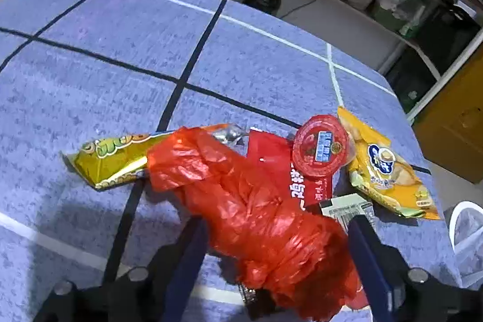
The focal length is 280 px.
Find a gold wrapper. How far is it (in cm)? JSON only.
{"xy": [107, 162], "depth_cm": 13.3}
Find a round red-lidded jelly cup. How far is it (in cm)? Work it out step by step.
Pixel: (321, 140)
Opposite edges: (320, 115), (320, 176)
Apparent size = 176 - 115 = 61 px
True size ~ 4.5 cm
Distance from the camera = focal length * true size / apparent size = 280 * 4.5 / 61 = 20.7 cm
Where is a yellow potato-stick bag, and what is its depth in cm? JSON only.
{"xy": [381, 175], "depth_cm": 24.8}
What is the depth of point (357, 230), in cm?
10.2
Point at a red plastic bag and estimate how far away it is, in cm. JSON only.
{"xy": [294, 253], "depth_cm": 11.9}
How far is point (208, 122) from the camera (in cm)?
20.3
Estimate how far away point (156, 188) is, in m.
0.130
